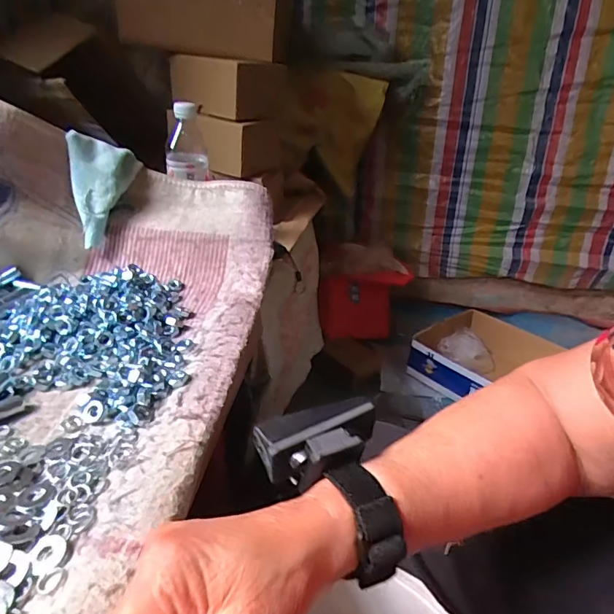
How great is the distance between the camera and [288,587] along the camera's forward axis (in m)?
0.192

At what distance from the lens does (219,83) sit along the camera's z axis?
2.550 feet

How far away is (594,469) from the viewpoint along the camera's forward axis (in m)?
0.278

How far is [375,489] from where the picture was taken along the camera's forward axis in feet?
0.768

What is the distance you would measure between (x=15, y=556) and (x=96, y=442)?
9.0 centimetres

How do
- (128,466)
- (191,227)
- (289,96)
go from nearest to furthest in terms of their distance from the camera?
1. (128,466)
2. (191,227)
3. (289,96)

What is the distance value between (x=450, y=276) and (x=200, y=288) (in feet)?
3.635

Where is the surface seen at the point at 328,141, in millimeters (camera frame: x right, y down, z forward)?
(52, -403, 1108)

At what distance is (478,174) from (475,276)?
328mm

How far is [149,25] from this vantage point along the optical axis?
1.029 meters

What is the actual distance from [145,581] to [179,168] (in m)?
0.595

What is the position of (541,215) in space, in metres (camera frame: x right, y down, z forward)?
(0.687, -0.268, 1.336)

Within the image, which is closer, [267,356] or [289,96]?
[267,356]

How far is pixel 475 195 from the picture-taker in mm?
1331

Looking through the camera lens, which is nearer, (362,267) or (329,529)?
(329,529)

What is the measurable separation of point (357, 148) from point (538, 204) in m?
0.564

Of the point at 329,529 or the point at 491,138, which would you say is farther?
the point at 491,138

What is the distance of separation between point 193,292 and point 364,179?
0.878 meters

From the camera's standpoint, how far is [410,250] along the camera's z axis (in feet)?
4.705

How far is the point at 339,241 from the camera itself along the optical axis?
1.359m

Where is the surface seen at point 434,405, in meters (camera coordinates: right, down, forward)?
(0.328, 0.251, 1.167)

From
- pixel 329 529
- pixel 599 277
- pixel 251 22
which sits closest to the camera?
pixel 329 529

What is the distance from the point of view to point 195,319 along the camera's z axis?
487 millimetres
